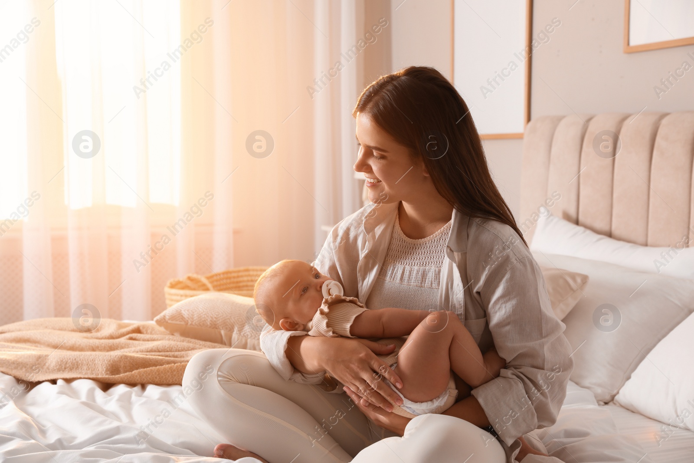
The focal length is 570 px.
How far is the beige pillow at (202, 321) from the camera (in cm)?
200.8
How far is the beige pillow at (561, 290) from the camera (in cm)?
171.5
